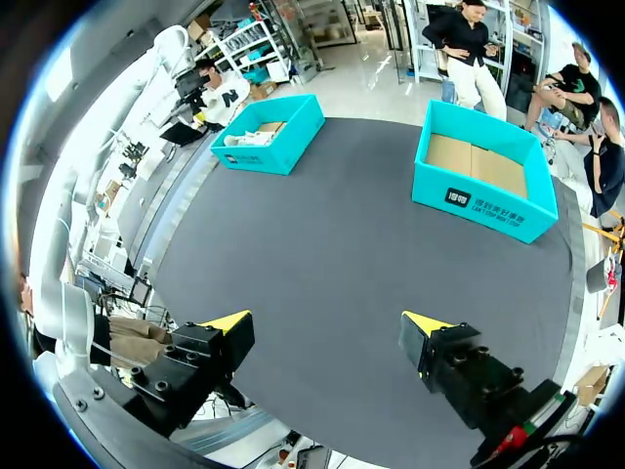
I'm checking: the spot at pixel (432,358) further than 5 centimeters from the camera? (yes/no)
Yes
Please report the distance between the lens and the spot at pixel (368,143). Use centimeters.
~61 centimeters
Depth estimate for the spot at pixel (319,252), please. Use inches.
~20 inches
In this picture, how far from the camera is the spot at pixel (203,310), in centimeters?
~55 centimeters
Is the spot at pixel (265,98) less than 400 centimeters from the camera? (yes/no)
Yes
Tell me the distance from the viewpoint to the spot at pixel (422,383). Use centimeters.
~32 centimeters
